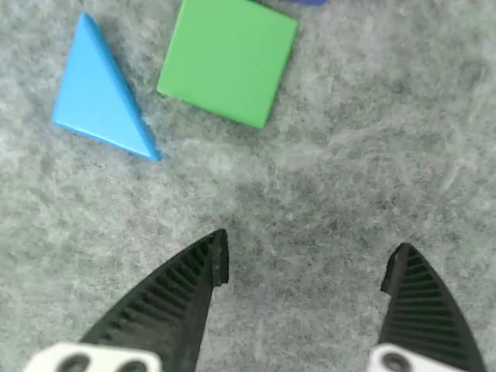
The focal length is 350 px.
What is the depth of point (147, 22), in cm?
11.2
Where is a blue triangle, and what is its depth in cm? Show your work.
Pixel: (99, 93)
Opposite edges: (52, 119), (127, 84)
Size in pixels = √((127 - 52)² + (119 - 84)²) = 83 px
Actual size ≈ 2.5 cm
Distance = focal length · actual size / size in pixels = 350 · 2.5 / 83 = 10.5 cm
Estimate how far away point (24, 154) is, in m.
0.116
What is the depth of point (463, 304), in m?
0.139
